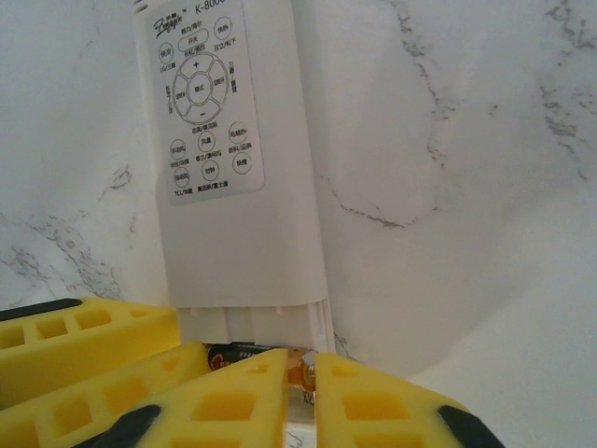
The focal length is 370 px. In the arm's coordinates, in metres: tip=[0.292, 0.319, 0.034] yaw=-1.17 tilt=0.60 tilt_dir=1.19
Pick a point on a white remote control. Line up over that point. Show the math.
White remote control: at (218, 60)
Going straight down, the gripper lands at: (309, 361)
Error right in the picture ≈ -0.026 m
Error up in the picture ≈ 0.083 m
Picture right, in the arm's axes = (cos(yaw), sin(yaw)) = (cos(-1.17), sin(-1.17)) = (0.390, -0.921)
Picture up, in the arm's axes = (-sin(yaw), cos(yaw)) = (0.921, 0.390)
Move = error right × picture right + error up × picture up = -0.026 × (0.390, -0.921) + 0.083 × (0.921, 0.390) = (0.066, 0.056) m
Goal = tip + move = (0.292, 0.319) + (0.066, 0.056) = (0.358, 0.375) m
Distance to move = √(0.066² + 0.056²) = 0.087 m
Lined up before the move (within 0.02 m)? 0.087 ≥ 0.02, so no
